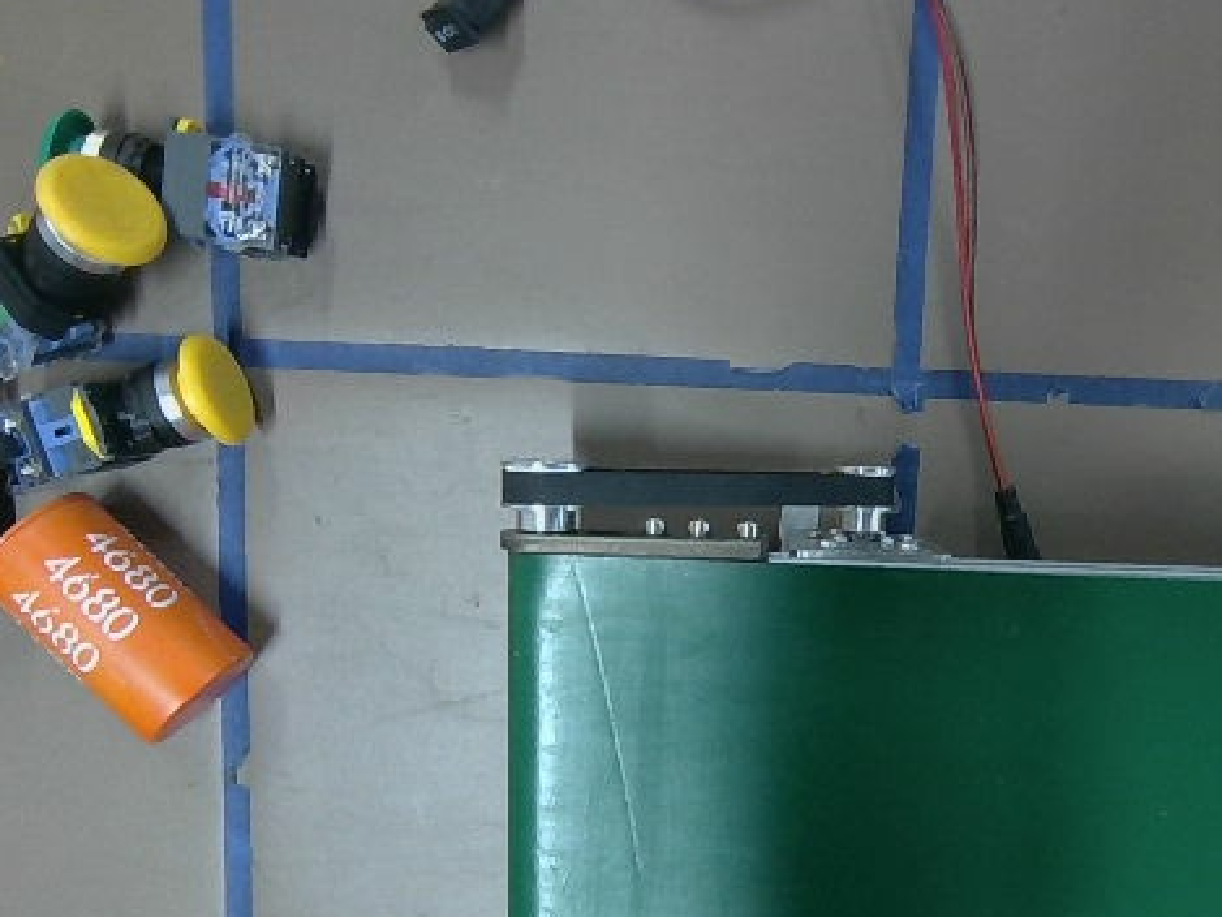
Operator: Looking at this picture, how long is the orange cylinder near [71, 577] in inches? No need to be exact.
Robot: 3 inches
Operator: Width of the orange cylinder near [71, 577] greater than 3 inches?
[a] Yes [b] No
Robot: b
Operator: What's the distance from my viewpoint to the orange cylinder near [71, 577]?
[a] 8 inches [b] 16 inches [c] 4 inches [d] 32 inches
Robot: b
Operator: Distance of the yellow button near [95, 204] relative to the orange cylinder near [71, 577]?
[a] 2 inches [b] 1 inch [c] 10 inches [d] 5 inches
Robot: d
